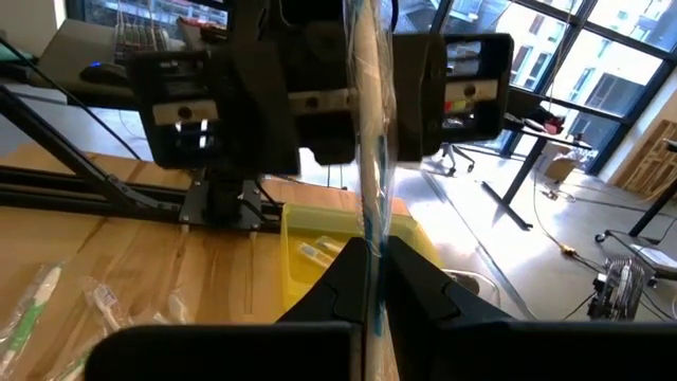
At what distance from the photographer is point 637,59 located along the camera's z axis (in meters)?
3.85

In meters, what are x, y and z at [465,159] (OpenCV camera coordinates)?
(1.323, -0.338, 3.786)

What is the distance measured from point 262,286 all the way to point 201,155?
1.191ft

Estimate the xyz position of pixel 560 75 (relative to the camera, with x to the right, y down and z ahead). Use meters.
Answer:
(2.426, -1.295, 3.858)

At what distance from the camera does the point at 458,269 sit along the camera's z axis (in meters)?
2.13

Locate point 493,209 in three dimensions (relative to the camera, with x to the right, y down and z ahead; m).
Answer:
(1.312, 0.171, 3.050)

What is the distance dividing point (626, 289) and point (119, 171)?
6.541ft

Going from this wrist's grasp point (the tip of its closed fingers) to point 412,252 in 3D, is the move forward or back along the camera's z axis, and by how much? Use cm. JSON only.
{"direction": "back", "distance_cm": 1.9}

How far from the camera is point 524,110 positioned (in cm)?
260.3

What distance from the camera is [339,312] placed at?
61mm

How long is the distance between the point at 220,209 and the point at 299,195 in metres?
0.19

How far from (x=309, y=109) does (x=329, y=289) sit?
0.388 ft

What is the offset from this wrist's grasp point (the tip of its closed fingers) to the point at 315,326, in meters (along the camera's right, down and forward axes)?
(-0.014, -0.004, -0.074)

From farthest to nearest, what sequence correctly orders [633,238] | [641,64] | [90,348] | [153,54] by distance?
[641,64]
[633,238]
[90,348]
[153,54]

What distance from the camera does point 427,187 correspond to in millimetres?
3077

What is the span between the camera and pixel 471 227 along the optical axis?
8.680 ft

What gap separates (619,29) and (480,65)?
4799 millimetres

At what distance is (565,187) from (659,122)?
1339mm

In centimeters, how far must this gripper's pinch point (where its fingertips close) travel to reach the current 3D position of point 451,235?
249.3

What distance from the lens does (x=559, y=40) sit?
3.65 meters

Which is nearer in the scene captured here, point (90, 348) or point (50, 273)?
point (90, 348)

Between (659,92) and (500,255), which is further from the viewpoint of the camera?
(659,92)

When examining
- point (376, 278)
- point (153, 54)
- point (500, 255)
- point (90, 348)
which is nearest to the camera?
point (376, 278)

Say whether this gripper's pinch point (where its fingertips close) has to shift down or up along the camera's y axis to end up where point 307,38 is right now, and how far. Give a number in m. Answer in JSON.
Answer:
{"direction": "up", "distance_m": 0.088}

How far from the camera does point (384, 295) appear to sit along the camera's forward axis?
90 mm

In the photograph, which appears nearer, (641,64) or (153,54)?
(153,54)

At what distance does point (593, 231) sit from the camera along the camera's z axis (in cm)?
317.9
